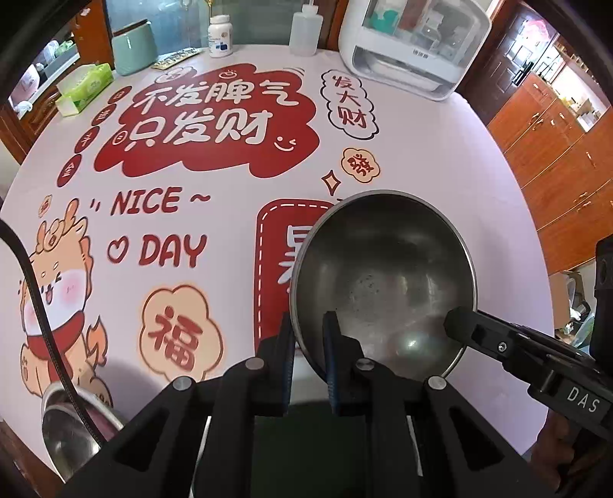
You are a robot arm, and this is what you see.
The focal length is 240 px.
1. Next, the distance between the point at 156,131 and the point at 268,153. I need it in mm.
They're about 171 mm apart.
2. Relative to the camera, is the point at 396,325 farther off than the point at 268,153?
No.
3. Does the point at 156,131 fall at a range of less than 100 mm from the camera?
No.
